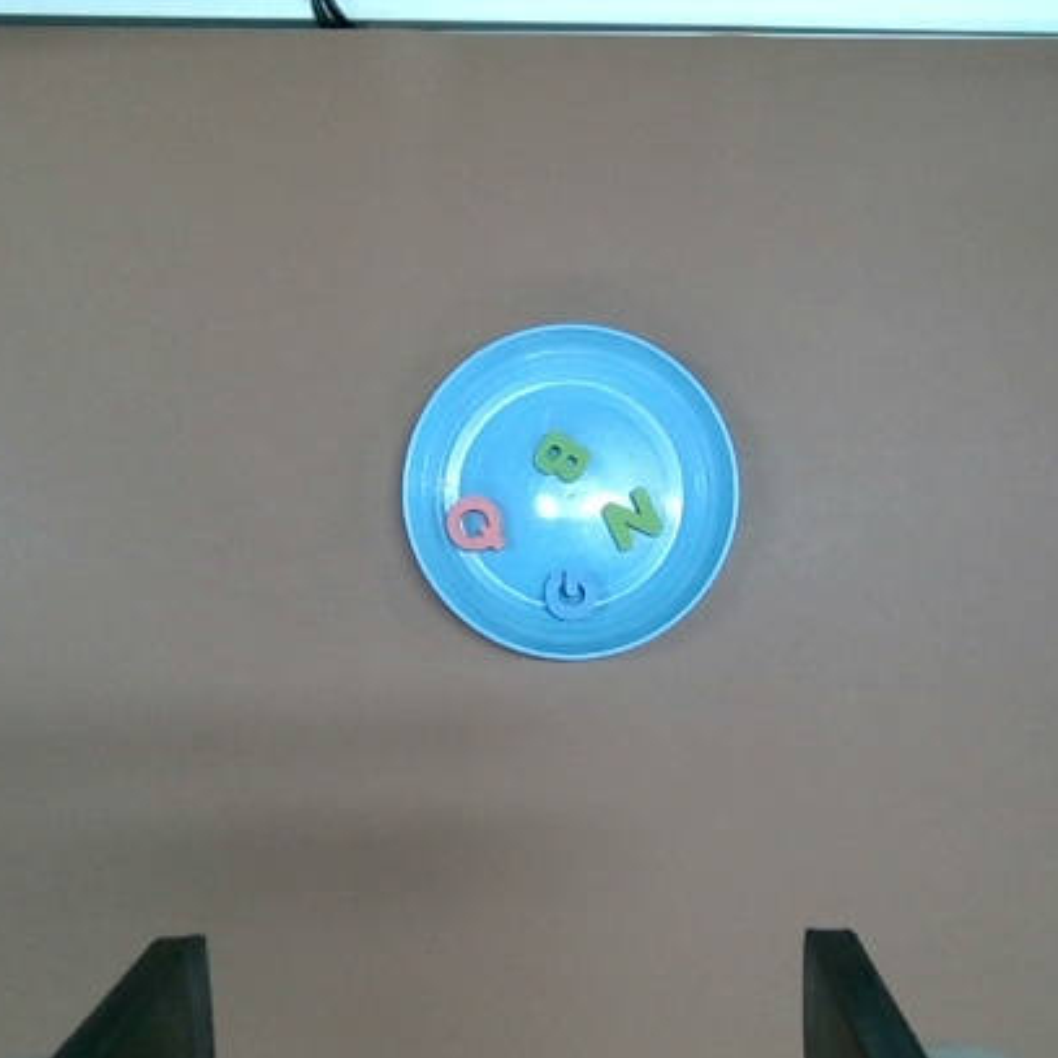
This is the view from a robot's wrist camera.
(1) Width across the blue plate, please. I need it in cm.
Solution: 19.7
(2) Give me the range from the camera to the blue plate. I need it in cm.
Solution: 61.2
